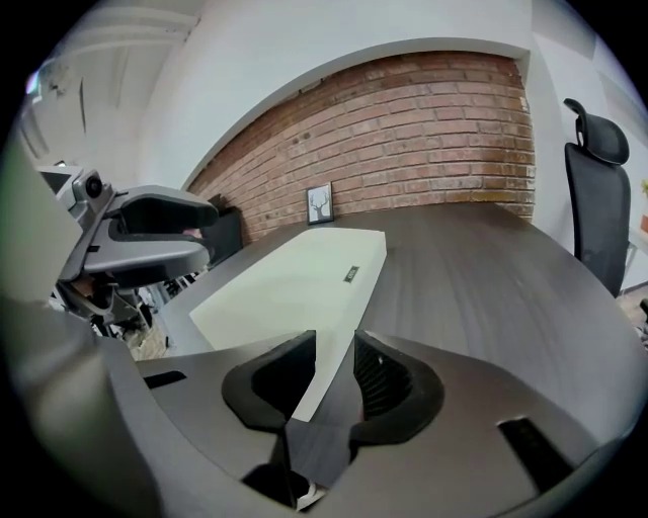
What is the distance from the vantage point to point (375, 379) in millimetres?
72

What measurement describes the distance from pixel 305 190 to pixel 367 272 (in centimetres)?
74.2

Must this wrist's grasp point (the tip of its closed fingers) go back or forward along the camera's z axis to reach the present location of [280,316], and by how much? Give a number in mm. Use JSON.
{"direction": "forward", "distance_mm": 34}

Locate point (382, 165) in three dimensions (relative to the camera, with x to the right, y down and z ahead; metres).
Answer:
(0.221, -0.403, 0.589)

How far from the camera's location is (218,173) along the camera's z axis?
38.10 inches

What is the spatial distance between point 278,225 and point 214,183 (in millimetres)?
773

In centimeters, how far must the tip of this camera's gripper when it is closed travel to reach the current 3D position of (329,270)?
9.1

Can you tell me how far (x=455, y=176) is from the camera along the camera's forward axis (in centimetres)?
48.5

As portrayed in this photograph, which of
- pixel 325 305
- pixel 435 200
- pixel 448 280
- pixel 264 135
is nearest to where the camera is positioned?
pixel 325 305

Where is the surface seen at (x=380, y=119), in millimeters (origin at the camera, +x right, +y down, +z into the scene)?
(202, -574, 489)

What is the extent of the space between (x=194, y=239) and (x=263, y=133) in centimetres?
96.9

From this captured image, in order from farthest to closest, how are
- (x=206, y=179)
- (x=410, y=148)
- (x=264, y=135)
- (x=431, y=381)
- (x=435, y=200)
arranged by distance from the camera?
(x=206, y=179), (x=264, y=135), (x=435, y=200), (x=410, y=148), (x=431, y=381)

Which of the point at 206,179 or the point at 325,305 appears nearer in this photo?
the point at 325,305

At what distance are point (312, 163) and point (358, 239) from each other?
0.635 m

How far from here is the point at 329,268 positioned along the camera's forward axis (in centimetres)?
19.3

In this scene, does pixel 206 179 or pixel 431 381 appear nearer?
pixel 431 381

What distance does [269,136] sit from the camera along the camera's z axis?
0.689 metres

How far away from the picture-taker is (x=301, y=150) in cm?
68.0

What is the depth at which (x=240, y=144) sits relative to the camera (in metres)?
0.772

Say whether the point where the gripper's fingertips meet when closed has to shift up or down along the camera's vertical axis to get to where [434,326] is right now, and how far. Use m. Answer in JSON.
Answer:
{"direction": "down", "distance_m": 0.027}

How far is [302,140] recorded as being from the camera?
2.131 ft

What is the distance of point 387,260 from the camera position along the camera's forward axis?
0.995 feet

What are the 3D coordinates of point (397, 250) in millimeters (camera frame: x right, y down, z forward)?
(148, -16, 327)

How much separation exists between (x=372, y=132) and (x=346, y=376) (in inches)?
30.91

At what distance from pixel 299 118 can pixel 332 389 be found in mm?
957

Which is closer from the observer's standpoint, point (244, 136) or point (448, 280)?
point (448, 280)

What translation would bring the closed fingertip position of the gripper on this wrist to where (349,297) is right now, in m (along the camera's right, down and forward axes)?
(0.025, -0.013, 0.042)
